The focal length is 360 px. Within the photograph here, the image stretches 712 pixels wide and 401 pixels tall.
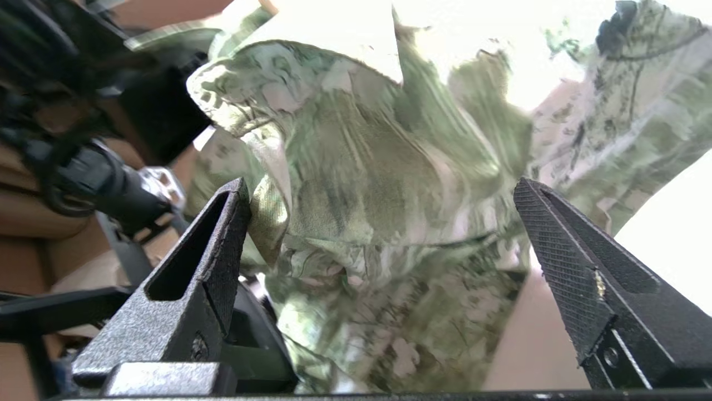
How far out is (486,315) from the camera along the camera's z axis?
1.477ft

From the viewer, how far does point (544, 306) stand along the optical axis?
43.7 cm

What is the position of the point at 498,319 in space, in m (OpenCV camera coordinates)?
(0.174, 0.147, 0.450)

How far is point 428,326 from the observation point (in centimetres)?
46.3

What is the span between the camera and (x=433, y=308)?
1.487 feet

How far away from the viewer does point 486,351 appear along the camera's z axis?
446mm

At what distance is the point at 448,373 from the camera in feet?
1.460

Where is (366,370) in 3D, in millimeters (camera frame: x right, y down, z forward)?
(10, 212, 452)

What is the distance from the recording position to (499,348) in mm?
445

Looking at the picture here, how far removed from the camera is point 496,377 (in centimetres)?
43.5
